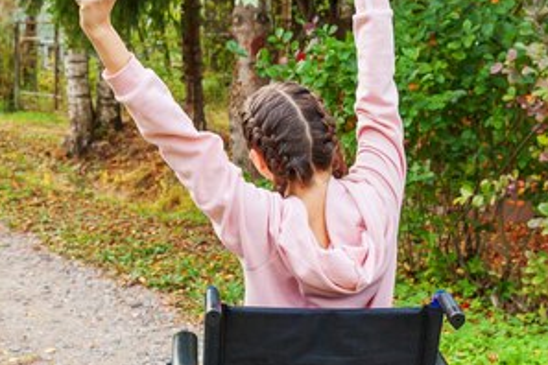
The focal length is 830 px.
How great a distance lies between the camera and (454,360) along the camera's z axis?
431 cm

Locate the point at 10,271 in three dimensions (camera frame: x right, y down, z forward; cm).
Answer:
(-205, 70, 638)

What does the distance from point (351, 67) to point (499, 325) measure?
1.69 metres

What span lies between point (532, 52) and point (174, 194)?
16.8 ft

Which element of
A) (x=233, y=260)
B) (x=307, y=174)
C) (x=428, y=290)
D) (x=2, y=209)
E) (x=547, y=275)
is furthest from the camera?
(x=2, y=209)

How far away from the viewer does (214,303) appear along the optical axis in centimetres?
192

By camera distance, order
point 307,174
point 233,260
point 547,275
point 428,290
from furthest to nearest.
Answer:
point 233,260 > point 428,290 > point 547,275 > point 307,174

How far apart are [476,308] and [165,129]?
144 inches

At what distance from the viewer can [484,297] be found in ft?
17.3

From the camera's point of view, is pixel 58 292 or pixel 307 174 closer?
pixel 307 174

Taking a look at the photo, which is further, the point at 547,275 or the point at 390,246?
the point at 547,275

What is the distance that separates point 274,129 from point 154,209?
20.5 feet

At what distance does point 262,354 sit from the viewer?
1.98m

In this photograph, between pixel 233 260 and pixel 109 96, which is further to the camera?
pixel 109 96

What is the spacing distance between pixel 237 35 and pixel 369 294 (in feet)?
16.4

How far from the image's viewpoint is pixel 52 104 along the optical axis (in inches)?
633

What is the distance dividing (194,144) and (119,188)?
750 cm

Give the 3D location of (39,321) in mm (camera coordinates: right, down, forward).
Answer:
(-1528, 907, 5358)

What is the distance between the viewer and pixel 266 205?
6.48ft

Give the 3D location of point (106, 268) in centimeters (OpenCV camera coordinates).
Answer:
(-132, 67, 645)

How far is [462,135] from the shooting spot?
4.88m

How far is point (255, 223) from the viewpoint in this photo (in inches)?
77.3

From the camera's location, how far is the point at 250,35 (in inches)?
267
